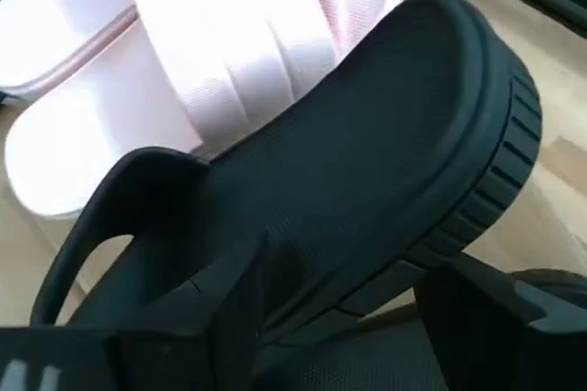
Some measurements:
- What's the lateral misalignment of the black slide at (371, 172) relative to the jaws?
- 0.6 cm right
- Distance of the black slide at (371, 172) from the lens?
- 9.9 cm
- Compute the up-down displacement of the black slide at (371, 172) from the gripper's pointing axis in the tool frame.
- 2.3 cm up
